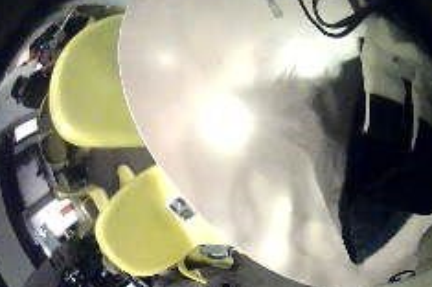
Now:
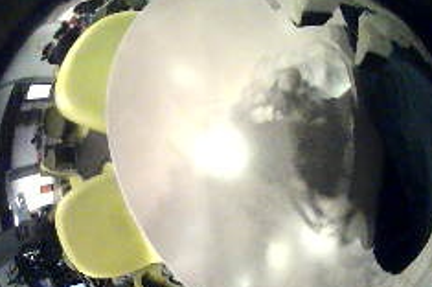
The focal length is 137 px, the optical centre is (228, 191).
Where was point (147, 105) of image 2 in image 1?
[197, 122]
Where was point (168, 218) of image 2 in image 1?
[240, 214]
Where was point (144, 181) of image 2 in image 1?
[211, 189]
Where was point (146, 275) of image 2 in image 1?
[186, 258]
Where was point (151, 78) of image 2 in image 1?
[190, 91]
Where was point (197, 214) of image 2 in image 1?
[268, 207]
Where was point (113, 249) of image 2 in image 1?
[158, 244]
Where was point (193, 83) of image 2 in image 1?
[248, 99]
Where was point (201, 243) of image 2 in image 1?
[271, 227]
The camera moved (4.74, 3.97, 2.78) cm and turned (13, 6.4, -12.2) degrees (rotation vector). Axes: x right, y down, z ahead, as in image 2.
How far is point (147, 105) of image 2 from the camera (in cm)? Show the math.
Match in image 1: (197, 122)
Lens distortion: too large to triangulate
Depth ≈ 11.3 cm
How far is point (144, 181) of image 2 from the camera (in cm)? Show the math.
Match in image 1: (211, 189)
Lens distortion: too large to triangulate
Depth ≈ 13.2 cm
